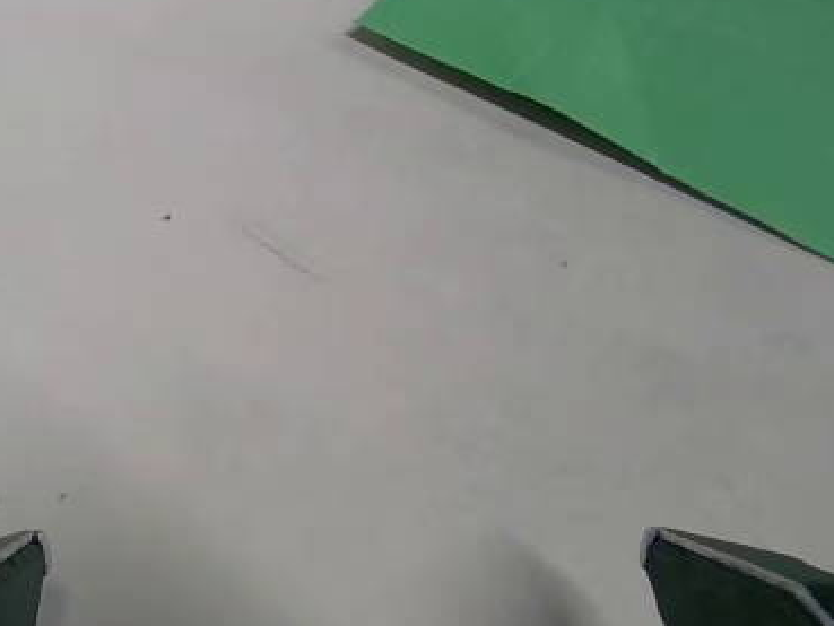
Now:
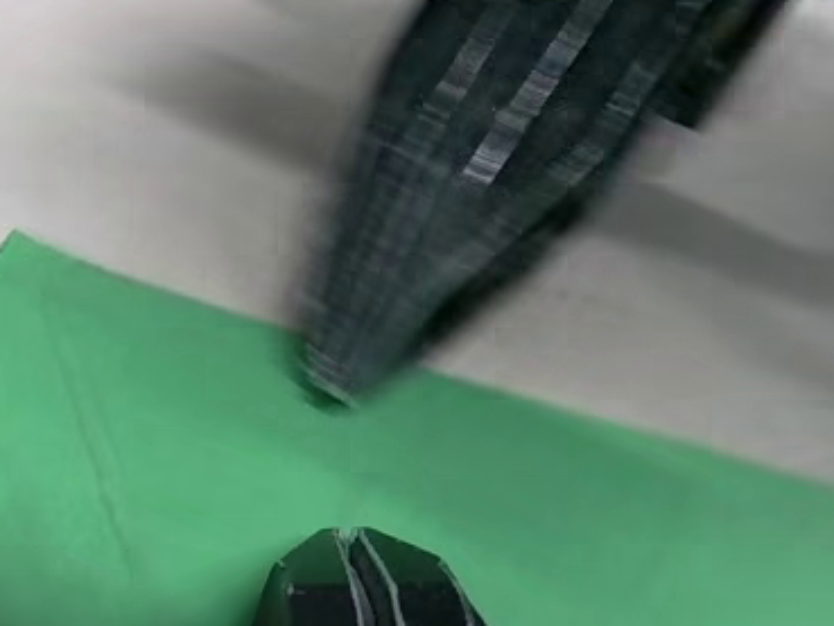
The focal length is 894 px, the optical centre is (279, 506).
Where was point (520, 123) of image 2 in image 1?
out of view
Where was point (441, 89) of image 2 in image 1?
out of view
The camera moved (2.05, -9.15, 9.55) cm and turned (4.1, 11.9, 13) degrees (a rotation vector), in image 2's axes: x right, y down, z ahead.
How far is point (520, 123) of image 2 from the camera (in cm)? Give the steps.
Match in image 1: out of view, so can't triangulate
Depth ≈ 10.7 cm
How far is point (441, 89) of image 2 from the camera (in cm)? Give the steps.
Match in image 1: out of view, so can't triangulate
Depth ≈ 10.7 cm
